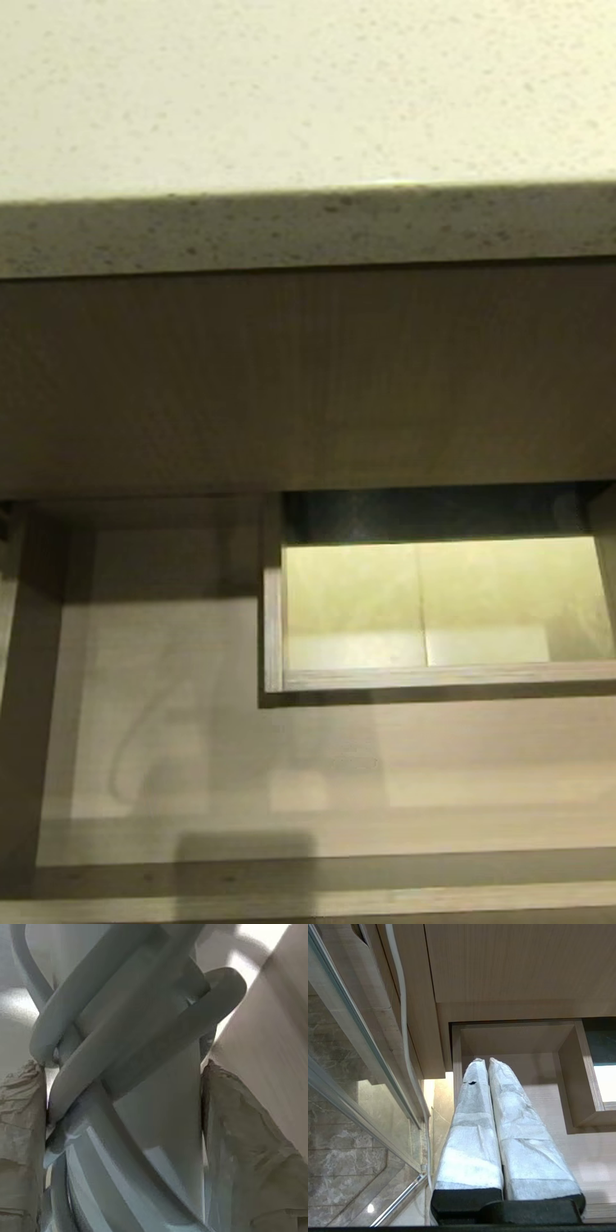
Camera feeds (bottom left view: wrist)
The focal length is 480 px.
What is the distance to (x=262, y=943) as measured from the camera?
23.2 cm

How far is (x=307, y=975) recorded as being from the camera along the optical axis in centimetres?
20.9

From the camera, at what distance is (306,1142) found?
18.7 centimetres

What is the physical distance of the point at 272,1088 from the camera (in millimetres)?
212

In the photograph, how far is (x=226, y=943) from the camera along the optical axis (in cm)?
22.9

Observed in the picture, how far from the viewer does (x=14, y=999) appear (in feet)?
0.730

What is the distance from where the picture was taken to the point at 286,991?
219 mm

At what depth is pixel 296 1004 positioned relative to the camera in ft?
0.693
